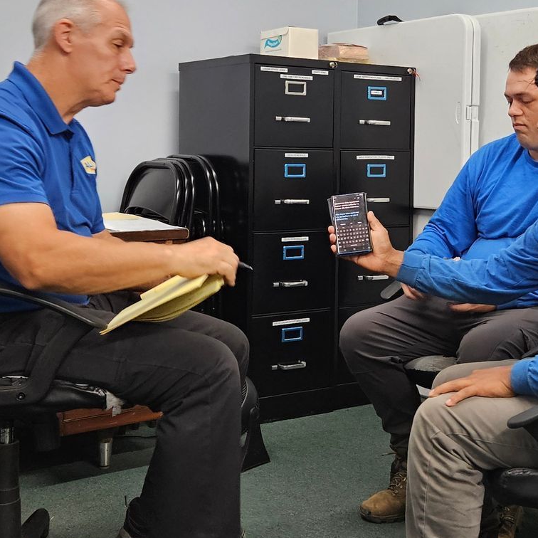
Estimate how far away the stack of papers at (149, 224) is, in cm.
279.9
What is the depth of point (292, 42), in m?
3.637
